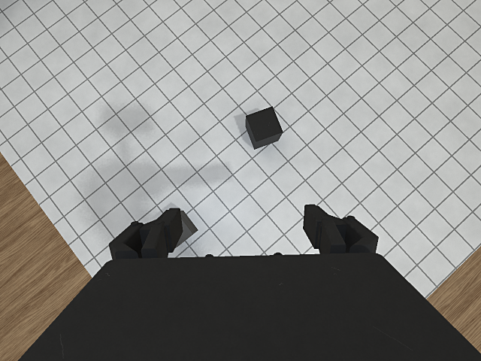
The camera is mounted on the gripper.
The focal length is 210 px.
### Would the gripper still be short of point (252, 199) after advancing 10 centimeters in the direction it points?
Yep

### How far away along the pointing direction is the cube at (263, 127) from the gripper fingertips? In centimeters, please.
17.2 centimeters

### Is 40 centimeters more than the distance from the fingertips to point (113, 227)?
Yep

